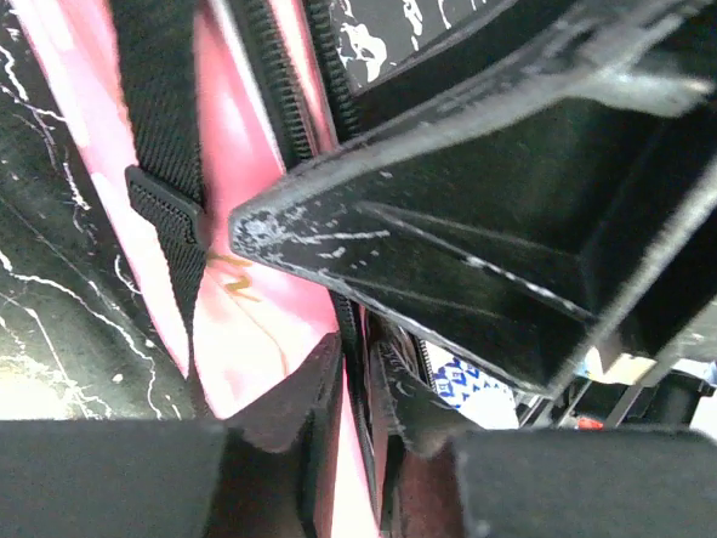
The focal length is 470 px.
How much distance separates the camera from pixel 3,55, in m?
around 0.243 m
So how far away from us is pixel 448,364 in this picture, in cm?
around 37.3 cm
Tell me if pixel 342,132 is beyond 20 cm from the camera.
no
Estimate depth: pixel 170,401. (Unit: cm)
around 30.6 cm
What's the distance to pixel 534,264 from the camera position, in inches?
around 3.5 in
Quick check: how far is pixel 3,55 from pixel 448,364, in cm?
around 33.9 cm
